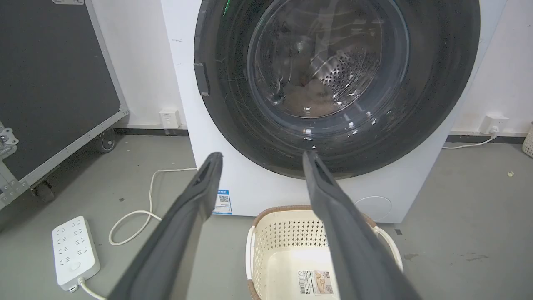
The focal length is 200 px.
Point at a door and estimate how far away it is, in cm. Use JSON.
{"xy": [233, 116], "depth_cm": 43.4}
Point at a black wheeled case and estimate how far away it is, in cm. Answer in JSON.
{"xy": [49, 83], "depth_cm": 69.3}
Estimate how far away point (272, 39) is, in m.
0.395
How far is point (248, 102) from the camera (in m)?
0.437
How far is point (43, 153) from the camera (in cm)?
67.8
